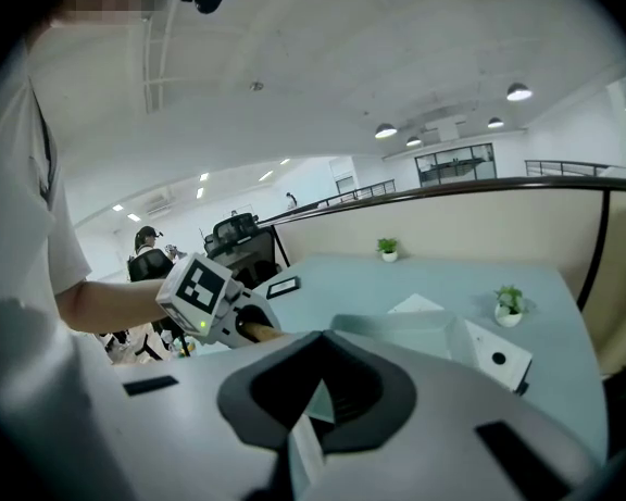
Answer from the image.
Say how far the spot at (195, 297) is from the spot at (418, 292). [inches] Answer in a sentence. The distance from the spot at (195, 297) to the spot at (418, 292) is 20.8 inches.
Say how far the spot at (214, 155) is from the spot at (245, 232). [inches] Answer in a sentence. The distance from the spot at (214, 155) to the spot at (245, 232) is 86.6 inches.
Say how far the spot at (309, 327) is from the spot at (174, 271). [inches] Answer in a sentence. The distance from the spot at (309, 327) to the spot at (174, 271) is 15.0 inches.
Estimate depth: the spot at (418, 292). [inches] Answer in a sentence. From where the picture was taken, the spot at (418, 292) is about 16.8 inches away.
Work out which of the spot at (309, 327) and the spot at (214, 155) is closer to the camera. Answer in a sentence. Measured from the camera, the closer of the spot at (309, 327) and the spot at (214, 155) is the spot at (309, 327).
